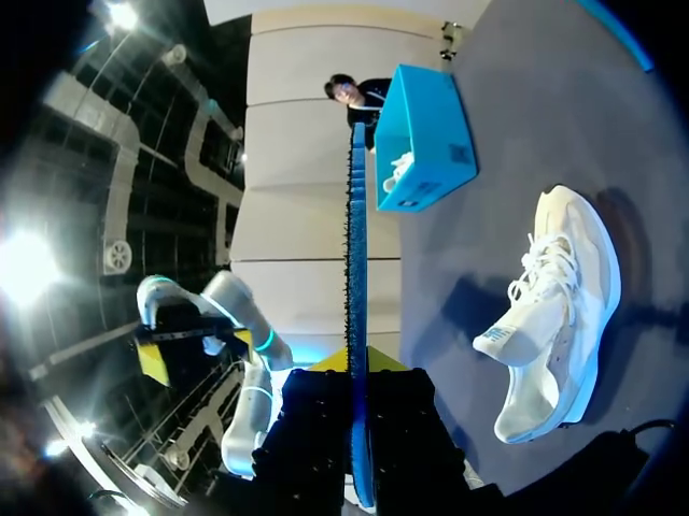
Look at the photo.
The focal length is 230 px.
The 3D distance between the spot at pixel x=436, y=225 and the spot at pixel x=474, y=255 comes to 200 mm.
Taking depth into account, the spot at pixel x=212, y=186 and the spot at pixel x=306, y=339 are 4527 mm apart.
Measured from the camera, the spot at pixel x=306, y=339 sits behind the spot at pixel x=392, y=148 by 1274 mm.
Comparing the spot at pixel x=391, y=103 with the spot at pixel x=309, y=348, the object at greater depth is the spot at pixel x=309, y=348.
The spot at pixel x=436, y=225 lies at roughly 603 mm from the camera.
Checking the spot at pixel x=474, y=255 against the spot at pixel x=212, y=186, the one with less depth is the spot at pixel x=474, y=255.
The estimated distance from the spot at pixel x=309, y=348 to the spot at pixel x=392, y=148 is 1863 mm.
